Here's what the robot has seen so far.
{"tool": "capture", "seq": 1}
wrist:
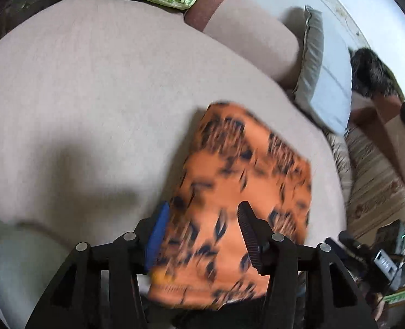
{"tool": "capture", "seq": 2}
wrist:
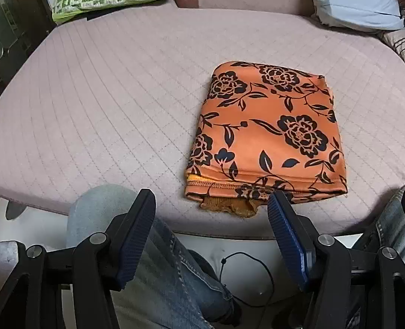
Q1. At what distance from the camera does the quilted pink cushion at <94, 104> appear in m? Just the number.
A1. 0.448

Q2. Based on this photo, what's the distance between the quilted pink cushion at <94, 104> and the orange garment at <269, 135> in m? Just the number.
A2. 0.366

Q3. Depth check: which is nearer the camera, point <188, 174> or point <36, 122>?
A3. point <188, 174>

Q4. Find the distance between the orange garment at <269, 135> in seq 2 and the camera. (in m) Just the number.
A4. 0.329

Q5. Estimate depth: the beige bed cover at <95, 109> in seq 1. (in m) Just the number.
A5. 0.192

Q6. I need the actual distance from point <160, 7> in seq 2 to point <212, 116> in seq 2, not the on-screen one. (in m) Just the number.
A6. 0.609

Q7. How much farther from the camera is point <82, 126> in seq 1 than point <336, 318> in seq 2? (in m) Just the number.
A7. 0.132

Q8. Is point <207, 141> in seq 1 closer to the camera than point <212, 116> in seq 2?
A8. Yes

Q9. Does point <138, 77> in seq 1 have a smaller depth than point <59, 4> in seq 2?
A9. Yes

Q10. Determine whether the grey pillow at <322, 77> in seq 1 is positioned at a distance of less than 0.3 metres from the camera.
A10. No

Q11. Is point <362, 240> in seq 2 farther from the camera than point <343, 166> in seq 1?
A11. No

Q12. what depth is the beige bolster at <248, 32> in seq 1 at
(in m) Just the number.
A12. 0.467

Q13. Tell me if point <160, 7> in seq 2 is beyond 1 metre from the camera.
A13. No

